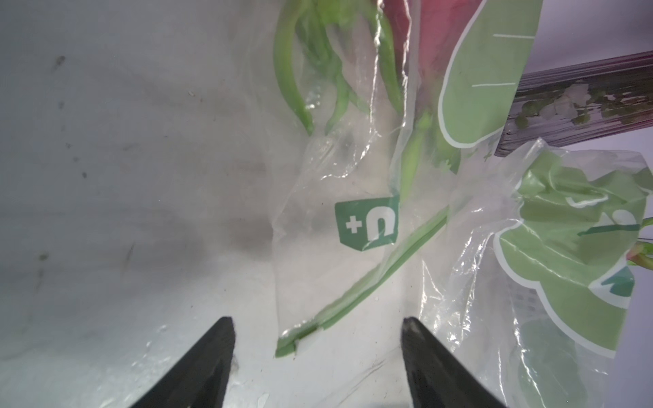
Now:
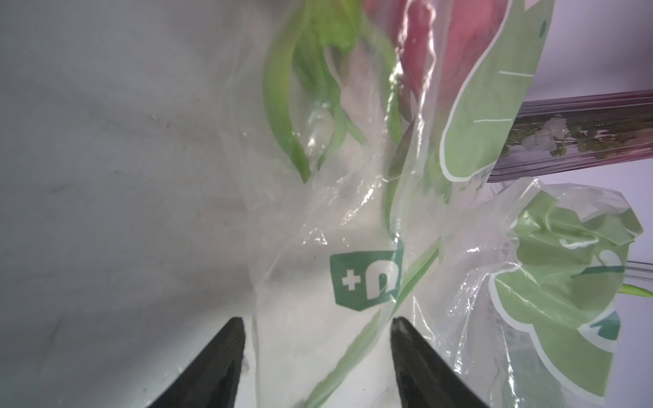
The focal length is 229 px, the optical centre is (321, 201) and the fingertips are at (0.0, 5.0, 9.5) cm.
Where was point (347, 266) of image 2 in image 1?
[350, 213]
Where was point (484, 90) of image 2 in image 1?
[479, 54]
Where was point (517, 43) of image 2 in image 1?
[510, 5]
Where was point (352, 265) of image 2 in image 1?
[354, 212]
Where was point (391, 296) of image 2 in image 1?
[390, 240]
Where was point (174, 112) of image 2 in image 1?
[205, 89]
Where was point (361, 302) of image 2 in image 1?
[363, 243]
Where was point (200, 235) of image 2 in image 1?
[229, 190]
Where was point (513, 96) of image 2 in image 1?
[513, 59]
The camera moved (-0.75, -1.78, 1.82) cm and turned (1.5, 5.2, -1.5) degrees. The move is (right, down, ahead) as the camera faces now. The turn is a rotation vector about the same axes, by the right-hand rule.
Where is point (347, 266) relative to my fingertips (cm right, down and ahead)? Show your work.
Match in image 1: (350, 213)
Lens distortion: small
Without the rotation = (350, 213) rotated by (-1.5, -5.2, 1.5) degrees = (329, 219)
Disparity in y = 219 - 266 = -47 px
Pixels from centre = 219 - 201 = 18 px
Depth = (focal length × move down - pixels from centre × move ahead) / disparity = (229 × (-1.78) - 18 × 1.82) / (-47) = (-407.62 - 32.76) / (-47) = -440.38 / (-47) = 9.4 cm
Right of the camera ≈ 1.1 cm
Down from the camera ≈ 2.5 cm
Offset = (right, down, depth) - fingertips = (1.1, 2.5, 9.4) - (0.0, 5.0, 9.5) = (1.1, -2.5, -0.1) cm
Is that point where the fingertips would close? no
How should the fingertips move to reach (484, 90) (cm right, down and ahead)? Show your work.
Match in image 1: (479, 54)
Lens distortion: small
Without the rotation = (479, 54) rotated by (-1.5, -5.2, 1.5) degrees = (451, 74)
Disparity in x = 451 - 484 = -33 px
Pixels from centre = 451 - 321 = 130 px
Depth = (focal length × move right - pixels from centre × move ahead) / disparity = (229 × (-0.75) - 130 × 1.82) / (-33) = (-171.75 - 236.6) / (-33) = -408.35 / (-33) = 12.4 cm
Right of the camera ≈ 8.9 cm
Down from the camera ≈ -5.6 cm
Offset = (right, down, depth) - fingertips = (8.9, -5.6, 12.4) - (0.0, 5.0, 9.5) = (8.9, -10.6, 2.9) cm
Is that point where the fingertips would close? no
